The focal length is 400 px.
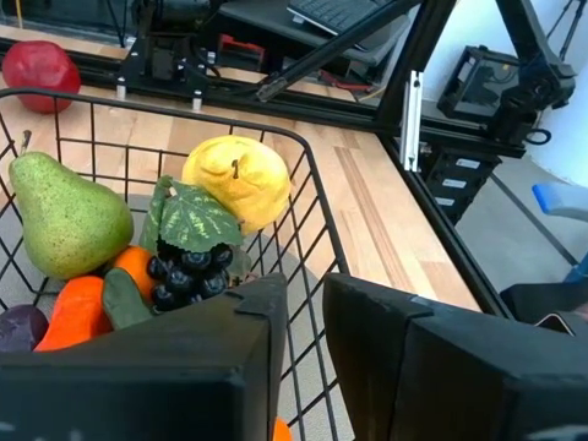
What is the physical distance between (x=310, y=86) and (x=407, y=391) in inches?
29.11

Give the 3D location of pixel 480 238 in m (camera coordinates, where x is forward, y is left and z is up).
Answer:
(2.084, -0.955, -0.092)

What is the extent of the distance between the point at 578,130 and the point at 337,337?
3.530 m

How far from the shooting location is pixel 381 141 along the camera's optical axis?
2.209 feet

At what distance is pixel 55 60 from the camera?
0.445 metres

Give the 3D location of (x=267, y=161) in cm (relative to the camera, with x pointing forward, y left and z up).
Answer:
(26.7, 1.8, 4.0)

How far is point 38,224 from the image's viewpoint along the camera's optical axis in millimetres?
242

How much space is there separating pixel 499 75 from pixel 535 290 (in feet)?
9.546

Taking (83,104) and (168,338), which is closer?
(168,338)

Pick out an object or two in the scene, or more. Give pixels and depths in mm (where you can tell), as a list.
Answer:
- yellow fruit [237, 178]: 256 mm
- orange carrot [76, 311]
- dark eggplant [10, 333]: 215 mm
- green pear [59, 214]: 240 mm

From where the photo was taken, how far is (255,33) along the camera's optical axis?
0.843 meters

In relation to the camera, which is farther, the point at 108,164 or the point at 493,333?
the point at 108,164

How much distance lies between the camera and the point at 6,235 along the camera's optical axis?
1.058ft

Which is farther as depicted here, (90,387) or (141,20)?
(141,20)

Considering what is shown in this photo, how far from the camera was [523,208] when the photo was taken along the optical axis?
2.504m

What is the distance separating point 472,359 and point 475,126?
81.9cm

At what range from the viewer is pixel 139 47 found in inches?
23.02

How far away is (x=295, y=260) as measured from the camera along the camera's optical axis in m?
0.382
